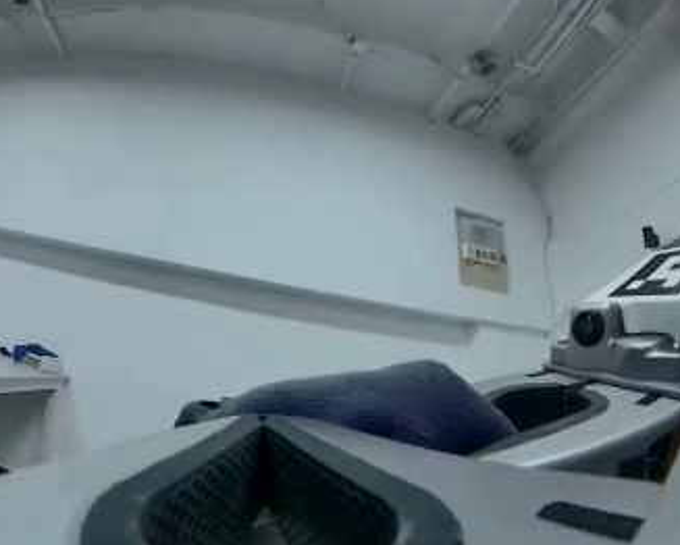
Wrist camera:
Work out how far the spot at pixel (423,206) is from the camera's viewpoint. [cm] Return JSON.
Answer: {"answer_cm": 210.9}
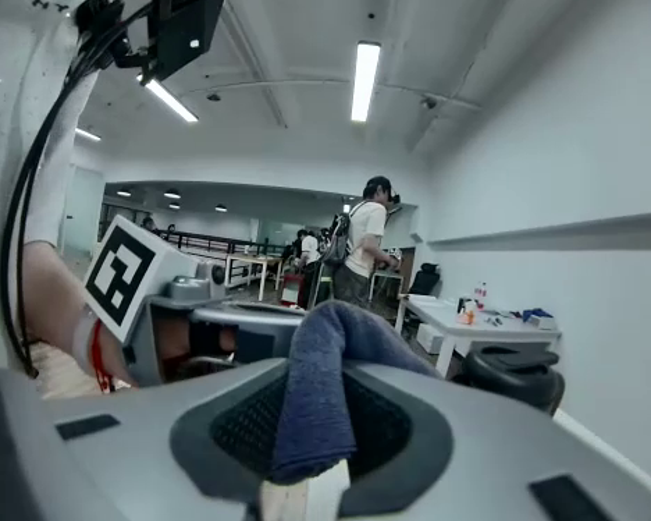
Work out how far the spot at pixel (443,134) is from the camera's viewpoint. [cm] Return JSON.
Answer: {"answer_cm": 273.8}
